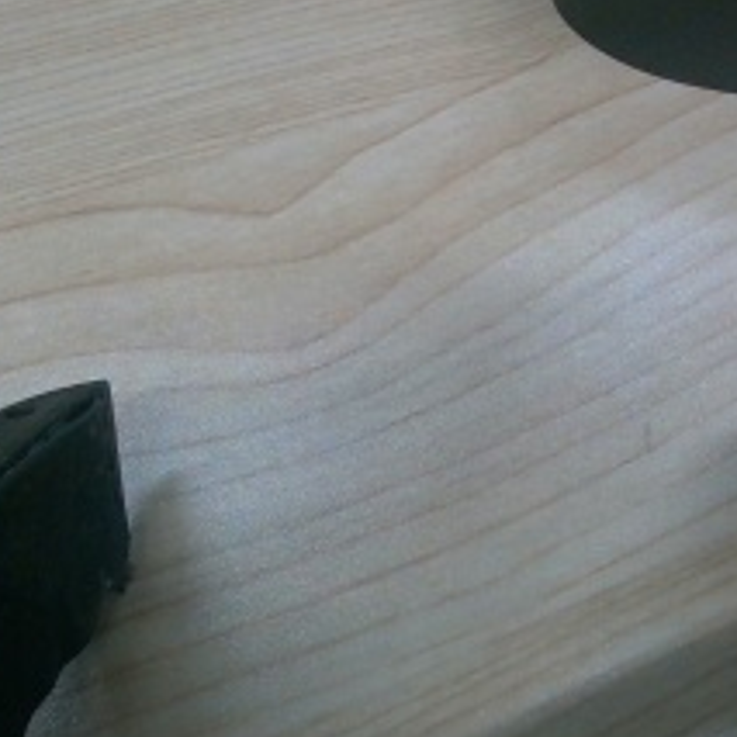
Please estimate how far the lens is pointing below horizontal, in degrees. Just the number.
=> 64
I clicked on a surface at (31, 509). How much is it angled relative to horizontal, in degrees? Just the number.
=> 82
